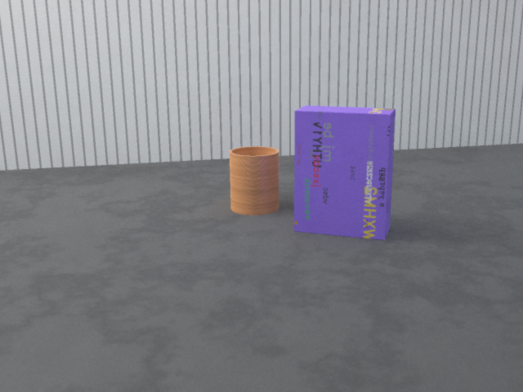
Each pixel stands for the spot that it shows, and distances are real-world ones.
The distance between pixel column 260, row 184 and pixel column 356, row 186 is 16.6 centimeters.
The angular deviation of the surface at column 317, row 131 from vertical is 0 deg.
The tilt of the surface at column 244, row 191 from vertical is 0 deg.
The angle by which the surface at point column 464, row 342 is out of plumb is 90 deg.
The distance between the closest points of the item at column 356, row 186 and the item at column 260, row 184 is 6.0 centimeters.
